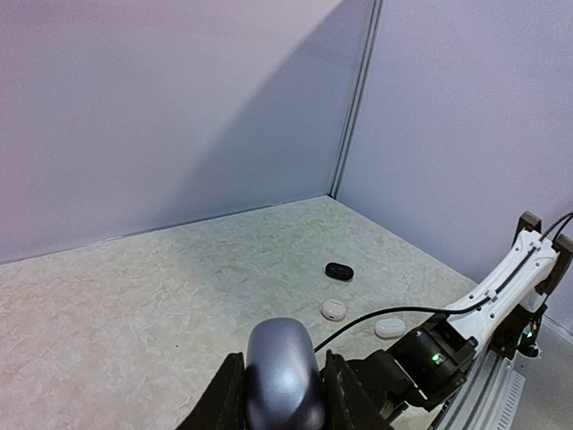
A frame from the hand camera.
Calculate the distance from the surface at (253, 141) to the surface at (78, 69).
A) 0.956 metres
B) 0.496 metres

B

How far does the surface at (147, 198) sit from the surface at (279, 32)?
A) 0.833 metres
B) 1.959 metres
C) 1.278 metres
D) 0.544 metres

D

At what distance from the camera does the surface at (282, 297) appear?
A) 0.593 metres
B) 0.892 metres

A

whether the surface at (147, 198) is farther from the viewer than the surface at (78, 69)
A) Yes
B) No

A

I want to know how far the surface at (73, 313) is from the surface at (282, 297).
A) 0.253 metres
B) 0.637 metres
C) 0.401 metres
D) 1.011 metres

C

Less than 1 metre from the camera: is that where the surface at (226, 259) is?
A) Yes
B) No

A

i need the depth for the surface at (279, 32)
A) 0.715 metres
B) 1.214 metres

A

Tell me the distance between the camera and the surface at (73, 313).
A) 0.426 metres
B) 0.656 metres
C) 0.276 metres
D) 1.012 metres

A

